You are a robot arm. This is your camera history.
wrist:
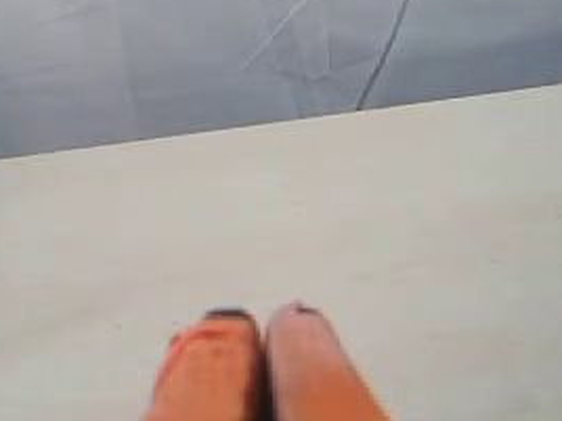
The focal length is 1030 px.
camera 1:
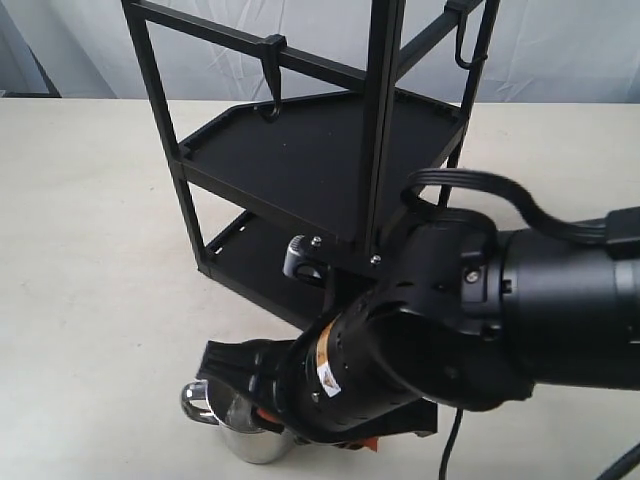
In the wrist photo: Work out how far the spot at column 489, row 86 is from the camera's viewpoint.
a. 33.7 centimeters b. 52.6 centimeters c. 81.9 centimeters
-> c
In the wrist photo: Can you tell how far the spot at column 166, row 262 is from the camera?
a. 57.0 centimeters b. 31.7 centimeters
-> a
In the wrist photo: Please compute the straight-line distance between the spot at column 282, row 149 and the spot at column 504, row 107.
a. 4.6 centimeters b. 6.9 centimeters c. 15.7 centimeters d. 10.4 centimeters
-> c
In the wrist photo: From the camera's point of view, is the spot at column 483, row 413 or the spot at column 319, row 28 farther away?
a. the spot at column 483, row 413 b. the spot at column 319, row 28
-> b
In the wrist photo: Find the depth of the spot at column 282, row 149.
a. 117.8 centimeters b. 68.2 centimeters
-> b
